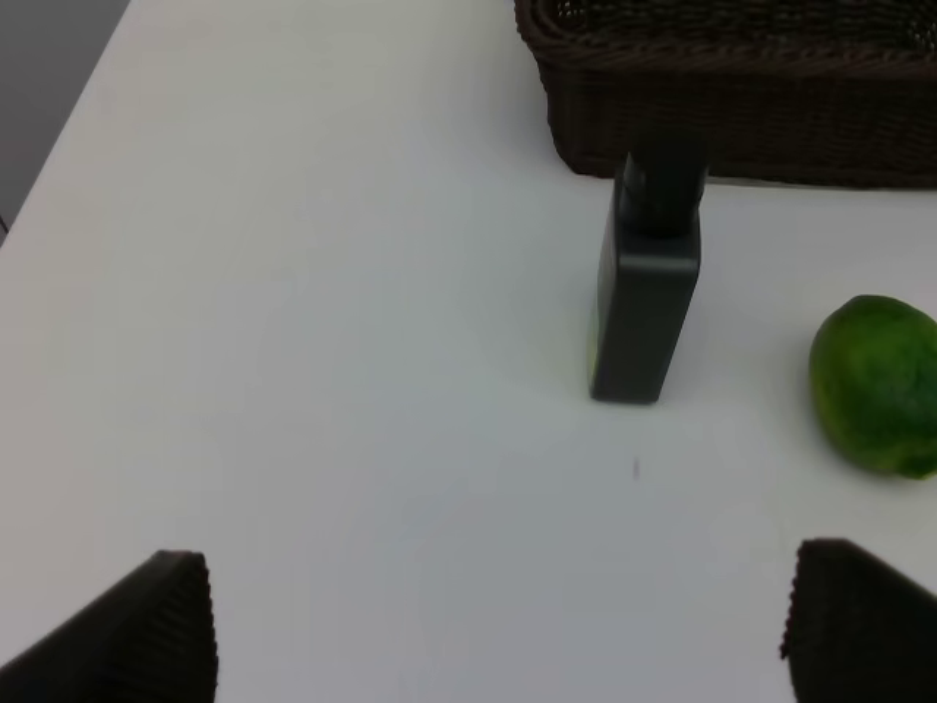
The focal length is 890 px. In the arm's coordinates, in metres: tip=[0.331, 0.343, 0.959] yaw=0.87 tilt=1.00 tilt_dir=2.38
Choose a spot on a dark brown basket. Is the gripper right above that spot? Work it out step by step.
Dark brown basket: pixel (762, 103)
Where the gripper would land: below the image
Offset right in the image ≈ 0.165 m
Offset up in the image ≈ 0.321 m
Image right, in the arm's axes = (cos(yaw), sin(yaw)) = (cos(0.87), sin(0.87)) = (0.645, 0.764)
Image up, in the arm's axes = (-sin(yaw), cos(yaw)) = (-0.764, 0.645)
Move = offset right · image right + offset up · image up = 0.165 · (0.645, 0.764) + 0.321 · (-0.764, 0.645) = (-0.139, 0.333) m
Target = tip + move = (0.331, 0.343) + (-0.139, 0.333) = (0.192, 0.676) m
Length of the move = √((-0.139)² + 0.333²) = 0.361 m
Lined up (within 0.02 m)? 0.361 ≥ 0.02, so no
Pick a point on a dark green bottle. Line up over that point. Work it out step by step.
Dark green bottle: pixel (644, 300)
Where the gripper would land: below the image
Offset right in the image ≈ 0.082 m
Offset up in the image ≈ 0.175 m
Image right, in the arm's axes = (cos(yaw), sin(yaw)) = (cos(0.87), sin(0.87)) = (0.645, 0.764)
Image up, in the arm's axes = (-sin(yaw), cos(yaw)) = (-0.764, 0.645)
Move = offset right · image right + offset up · image up = 0.082 · (0.645, 0.764) + 0.175 · (-0.764, 0.645) = (-0.081, 0.176) m
Target = tip + move = (0.331, 0.343) + (-0.081, 0.176) = (0.250, 0.519) m
Length of the move = √((-0.081)² + 0.176²) = 0.194 m
Lined up to begin with (within 0.02 m)? 0.194 ≥ 0.02, so no
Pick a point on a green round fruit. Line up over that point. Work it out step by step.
Green round fruit: pixel (877, 384)
Where the gripper would land: below the image
Offset right in the image ≈ 0.187 m
Offset up in the image ≈ 0.157 m
Image right, in the arm's axes = (cos(yaw), sin(yaw)) = (cos(0.87), sin(0.87)) = (0.645, 0.764)
Image up, in the arm's axes = (-sin(yaw), cos(yaw)) = (-0.764, 0.645)
Move = offset right · image right + offset up · image up = 0.187 · (0.645, 0.764) + 0.157 · (-0.764, 0.645) = (0.001, 0.244) m
Target = tip + move = (0.331, 0.343) + (0.001, 0.244) = (0.332, 0.587) m
Length of the move = √(0.001² + 0.244²) = 0.244 m
Lined up to begin with (within 0.02 m)? 0.244 ≥ 0.02, so no
